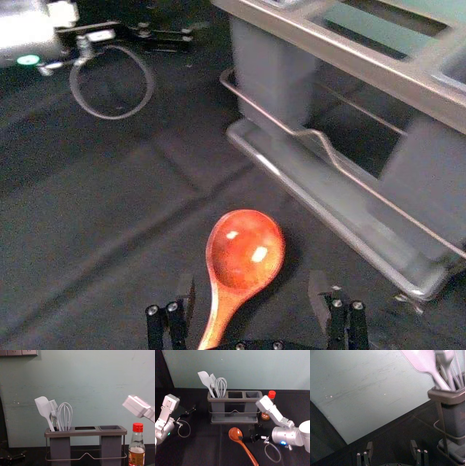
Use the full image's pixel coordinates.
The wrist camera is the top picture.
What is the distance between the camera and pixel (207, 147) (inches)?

13in

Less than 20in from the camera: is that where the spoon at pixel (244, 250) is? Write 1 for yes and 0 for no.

1

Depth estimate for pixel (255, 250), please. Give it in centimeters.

24cm

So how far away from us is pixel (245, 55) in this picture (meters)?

0.23m

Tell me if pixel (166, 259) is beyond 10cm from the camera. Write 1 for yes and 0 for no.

1

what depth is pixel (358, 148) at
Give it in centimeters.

32cm

